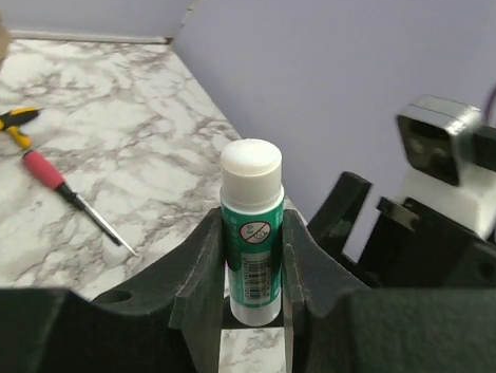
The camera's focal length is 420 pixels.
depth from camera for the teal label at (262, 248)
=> 4.1 inches
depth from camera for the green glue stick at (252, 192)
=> 4.7 inches
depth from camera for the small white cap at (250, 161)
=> 4.6 inches
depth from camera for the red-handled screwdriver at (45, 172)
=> 20.2 inches
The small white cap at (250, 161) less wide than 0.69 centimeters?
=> nope
